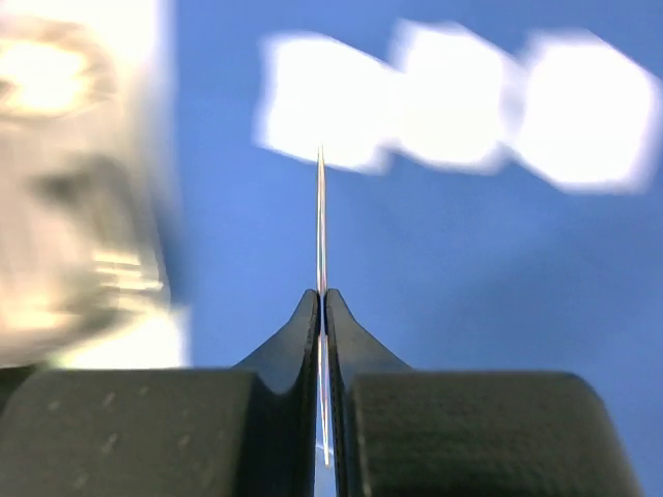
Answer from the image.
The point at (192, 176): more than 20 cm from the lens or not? yes
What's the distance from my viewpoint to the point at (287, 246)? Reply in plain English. Somewhere near 28.6 cm.
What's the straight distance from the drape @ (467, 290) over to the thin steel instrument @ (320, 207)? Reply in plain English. Roughly 11.2 cm.
